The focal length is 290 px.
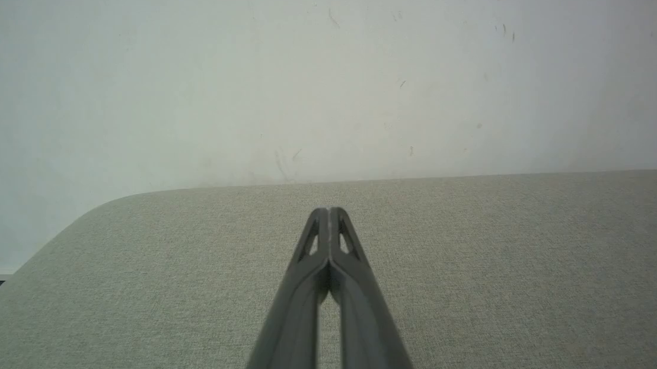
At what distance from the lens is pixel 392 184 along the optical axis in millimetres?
428

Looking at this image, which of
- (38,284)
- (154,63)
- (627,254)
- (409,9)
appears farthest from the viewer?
(154,63)

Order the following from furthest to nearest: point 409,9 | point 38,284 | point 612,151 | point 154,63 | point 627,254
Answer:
point 612,151, point 154,63, point 409,9, point 38,284, point 627,254

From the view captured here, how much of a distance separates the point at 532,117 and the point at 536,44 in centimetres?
13.8

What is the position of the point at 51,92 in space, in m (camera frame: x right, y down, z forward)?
(-0.498, -0.165, 0.515)

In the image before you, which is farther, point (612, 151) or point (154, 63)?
point (612, 151)

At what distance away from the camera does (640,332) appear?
0.20 m

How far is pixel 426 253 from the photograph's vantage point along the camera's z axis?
287 millimetres

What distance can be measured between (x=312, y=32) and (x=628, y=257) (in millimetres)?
490

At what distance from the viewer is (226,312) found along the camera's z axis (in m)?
0.25

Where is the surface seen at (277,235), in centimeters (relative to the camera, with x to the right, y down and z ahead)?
(-5.7, 5.7, 33.7)

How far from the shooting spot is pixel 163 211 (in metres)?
0.42

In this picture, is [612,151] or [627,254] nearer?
[627,254]

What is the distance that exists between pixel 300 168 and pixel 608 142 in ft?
2.13

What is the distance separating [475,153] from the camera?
0.58 metres

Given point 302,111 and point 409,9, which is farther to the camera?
point 302,111

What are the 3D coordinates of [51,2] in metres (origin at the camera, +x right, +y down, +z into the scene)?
(-0.438, -0.288, 0.437)

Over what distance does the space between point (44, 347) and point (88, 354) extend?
47 millimetres

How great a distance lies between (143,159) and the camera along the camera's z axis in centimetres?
59.3

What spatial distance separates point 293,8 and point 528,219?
17.35 inches

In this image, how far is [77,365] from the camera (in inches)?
8.94

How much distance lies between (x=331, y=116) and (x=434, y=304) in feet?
1.27

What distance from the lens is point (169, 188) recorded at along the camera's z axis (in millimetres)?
629
